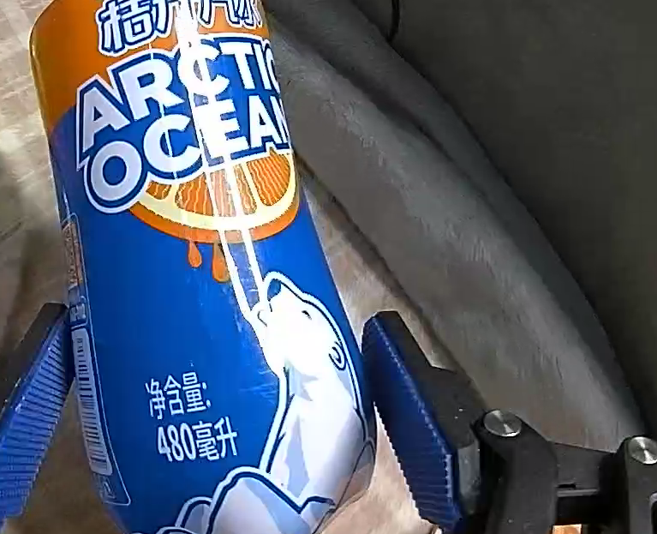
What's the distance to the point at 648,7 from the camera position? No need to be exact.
13 cm

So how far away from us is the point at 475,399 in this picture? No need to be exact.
9 cm

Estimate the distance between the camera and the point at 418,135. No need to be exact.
22 cm

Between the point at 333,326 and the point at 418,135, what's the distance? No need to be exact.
14 cm

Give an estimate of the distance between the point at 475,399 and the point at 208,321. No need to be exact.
5 cm

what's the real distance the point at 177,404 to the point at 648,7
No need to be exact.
17 cm

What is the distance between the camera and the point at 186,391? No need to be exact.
9 cm

